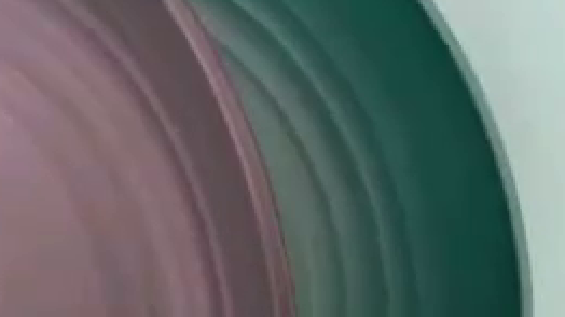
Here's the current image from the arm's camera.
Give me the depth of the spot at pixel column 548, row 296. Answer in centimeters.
18 centimeters.
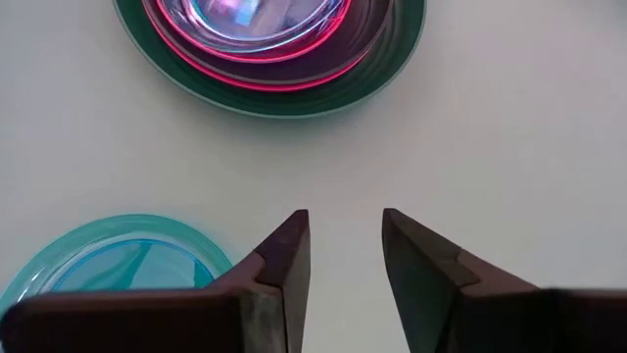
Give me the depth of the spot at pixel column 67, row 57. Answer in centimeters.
26 centimeters.
